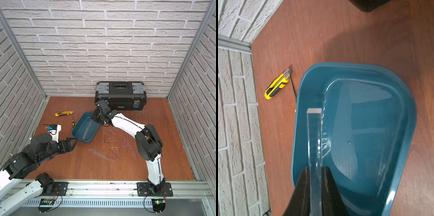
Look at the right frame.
camera range to the utility knife @ x=276, y=88: 35.8 cm
camera range to the spot at x=251, y=61: 57.0 cm
camera range to the spot at x=354, y=198: 22.8 cm
camera range to the spot at x=297, y=64: 31.2 cm
